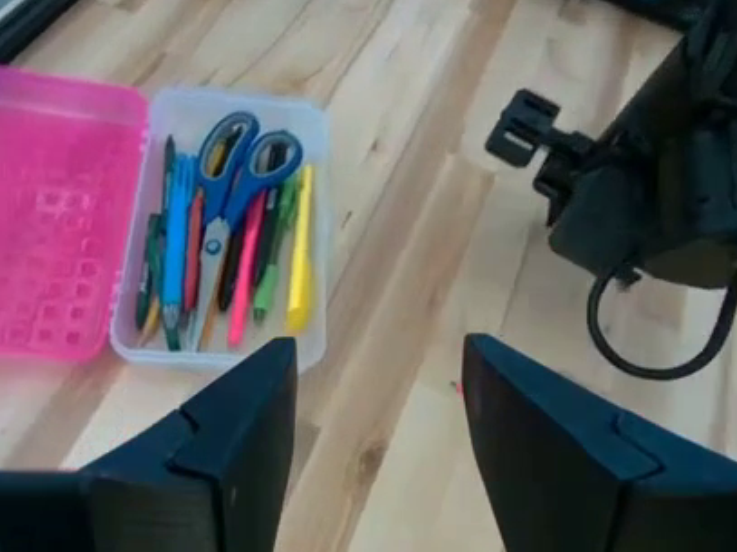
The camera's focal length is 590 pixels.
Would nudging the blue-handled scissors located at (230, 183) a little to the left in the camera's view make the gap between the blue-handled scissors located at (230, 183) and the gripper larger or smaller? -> Larger
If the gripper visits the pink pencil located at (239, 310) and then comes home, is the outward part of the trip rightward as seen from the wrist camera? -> No
